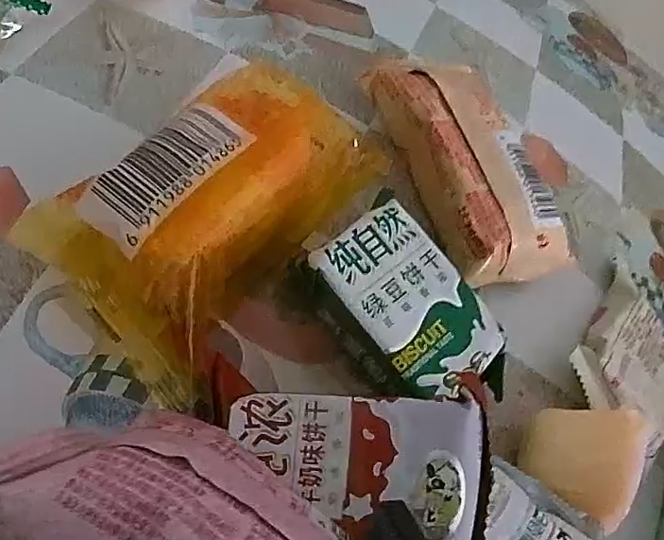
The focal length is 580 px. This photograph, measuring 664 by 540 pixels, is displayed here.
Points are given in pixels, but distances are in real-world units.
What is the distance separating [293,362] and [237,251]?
4.2cm

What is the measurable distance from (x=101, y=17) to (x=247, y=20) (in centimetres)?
6.6

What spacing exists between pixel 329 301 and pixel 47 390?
8.7 cm

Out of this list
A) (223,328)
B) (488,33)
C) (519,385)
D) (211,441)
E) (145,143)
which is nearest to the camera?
(211,441)

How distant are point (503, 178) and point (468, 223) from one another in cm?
2.4

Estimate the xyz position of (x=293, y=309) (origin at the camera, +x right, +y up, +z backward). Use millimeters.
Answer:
(-13, -13, -190)

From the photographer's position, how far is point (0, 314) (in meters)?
0.154

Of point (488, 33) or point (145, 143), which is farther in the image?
point (488, 33)

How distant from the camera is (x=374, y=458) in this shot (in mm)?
136

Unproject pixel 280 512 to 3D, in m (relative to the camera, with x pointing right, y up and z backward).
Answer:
(-0.009, -0.045, -0.101)

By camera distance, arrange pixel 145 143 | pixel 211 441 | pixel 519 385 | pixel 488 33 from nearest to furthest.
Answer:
pixel 211 441
pixel 145 143
pixel 519 385
pixel 488 33

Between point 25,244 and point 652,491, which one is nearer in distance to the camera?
point 25,244

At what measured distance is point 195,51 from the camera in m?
0.230

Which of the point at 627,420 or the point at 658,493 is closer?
the point at 627,420

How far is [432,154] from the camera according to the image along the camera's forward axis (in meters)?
0.213

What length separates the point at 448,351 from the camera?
173mm

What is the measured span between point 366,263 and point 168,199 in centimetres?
6.3

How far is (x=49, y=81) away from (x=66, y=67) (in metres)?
0.010

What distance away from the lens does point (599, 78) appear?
0.346 meters

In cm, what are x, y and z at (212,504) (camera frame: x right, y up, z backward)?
(-2.1, -4.2, -9.6)

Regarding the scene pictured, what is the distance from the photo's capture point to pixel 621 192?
29.2 cm

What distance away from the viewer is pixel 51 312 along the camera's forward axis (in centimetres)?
16.0

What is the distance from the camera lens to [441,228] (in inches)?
8.39
